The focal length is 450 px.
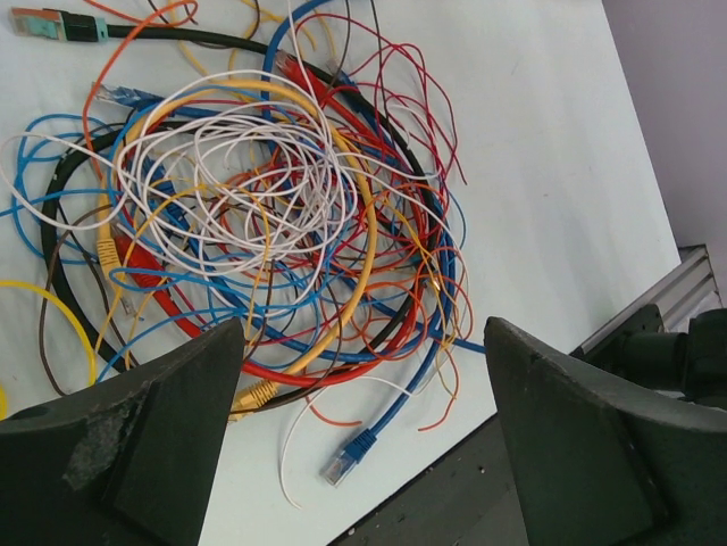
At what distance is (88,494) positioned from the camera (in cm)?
6.8

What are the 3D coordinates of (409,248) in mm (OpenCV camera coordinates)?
(33, -22, 352)

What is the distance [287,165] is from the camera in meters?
0.30

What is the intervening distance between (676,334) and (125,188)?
0.51 m

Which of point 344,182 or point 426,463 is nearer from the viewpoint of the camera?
point 344,182

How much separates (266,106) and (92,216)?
127mm

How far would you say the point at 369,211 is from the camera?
319 millimetres

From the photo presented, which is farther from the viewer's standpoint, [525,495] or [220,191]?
[220,191]

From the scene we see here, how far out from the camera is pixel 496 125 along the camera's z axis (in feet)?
1.46

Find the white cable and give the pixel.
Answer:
(261, 182)

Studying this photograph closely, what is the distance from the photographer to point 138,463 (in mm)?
82

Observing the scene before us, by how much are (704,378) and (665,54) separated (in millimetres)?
495

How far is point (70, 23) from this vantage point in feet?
0.79

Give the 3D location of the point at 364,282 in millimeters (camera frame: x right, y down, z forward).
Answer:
(-2, 4, 302)

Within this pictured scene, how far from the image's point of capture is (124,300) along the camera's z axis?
23.5 cm

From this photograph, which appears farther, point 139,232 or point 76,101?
point 76,101

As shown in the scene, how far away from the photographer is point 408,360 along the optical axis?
344mm

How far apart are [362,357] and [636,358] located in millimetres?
341
